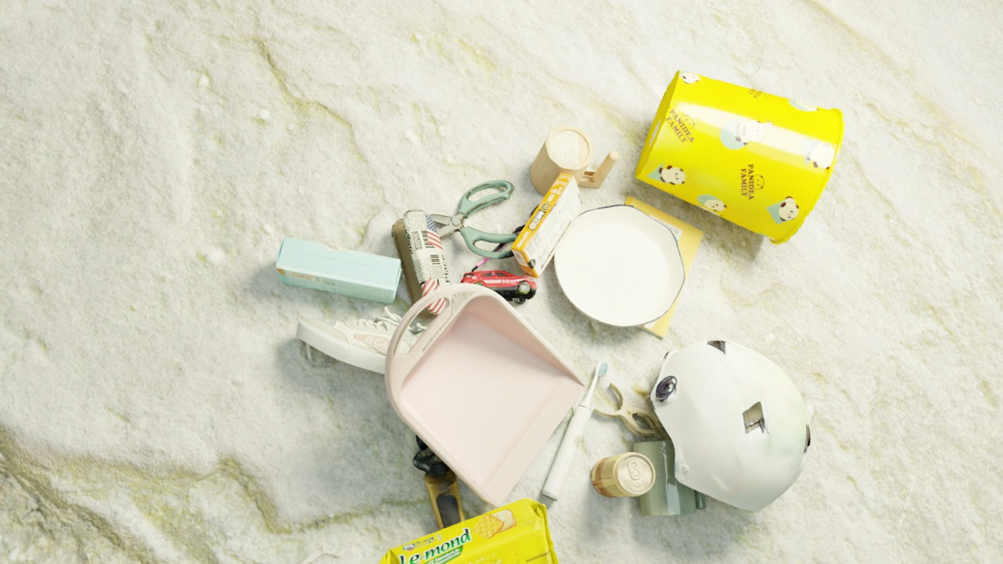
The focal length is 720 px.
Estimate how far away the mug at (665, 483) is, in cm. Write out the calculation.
Edge pixels: (668, 440), (668, 515)
True size across the view ≈ 11.1 cm
Size in pixels = 515 - 440 = 75 px
Depth = focal length · true size / size in pixels = 720 · 11.1 / 75 = 106.6 cm
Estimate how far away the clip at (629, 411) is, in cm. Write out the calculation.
Edge pixels: (609, 384), (665, 437)
True size across the view ≈ 11.6 cm
Size in pixels = √((665 - 609)² + (437 - 384)²) = 77 px
Depth = focal length · true size / size in pixels = 720 · 11.6 / 77 = 108.5 cm
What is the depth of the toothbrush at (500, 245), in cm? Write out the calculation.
Edge pixels: (470, 272), (538, 207)
True size across the view ≈ 14.8 cm
Size in pixels = √((538 - 470)² + (272 - 207)²) = 94 px
Depth = focal length · true size / size in pixels = 720 · 14.8 / 94 = 113.4 cm
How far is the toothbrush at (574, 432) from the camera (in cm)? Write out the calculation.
Edge pixels: (602, 362), (546, 502)
True size across the view ≈ 22.4 cm
Size in pixels = √((602 - 546)² + (502 - 362)²) = 151 px
Depth = focal length · true size / size in pixels = 720 · 22.4 / 151 = 106.8 cm
